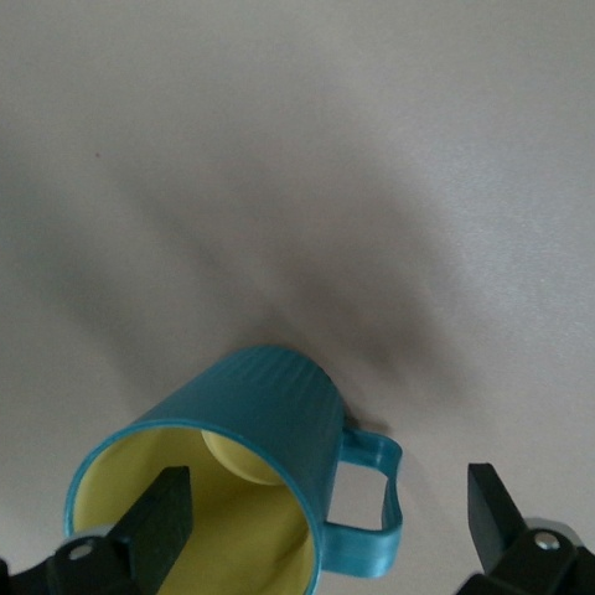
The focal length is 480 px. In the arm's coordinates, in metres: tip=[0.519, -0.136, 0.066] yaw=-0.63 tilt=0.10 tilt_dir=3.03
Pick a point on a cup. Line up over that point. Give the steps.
Cup: at (257, 430)
Going straight down, the gripper lands at: (329, 474)
Gap right in the picture ≈ -0.023 m
Gap up in the picture ≈ 0.019 m
Picture right, in the arm's axes = (cos(yaw), sin(yaw)) = (cos(-0.63), sin(-0.63)) = (0.808, -0.589)
Picture up, in the arm's axes = (-sin(yaw), cos(yaw)) = (0.589, 0.808)
Move = gap right × picture right + gap up × picture up = -0.023 × (0.808, -0.589) + 0.019 × (0.589, 0.808) = (-0.007, 0.029) m
New position = tip + move = (0.519, -0.136) + (-0.007, 0.029) = (0.512, -0.107) m
Length of the move = √((-0.007)² + 0.029²) = 0.030 m
Lined up before moving (within 0.02 m)? 0.030 ≥ 0.02, so no
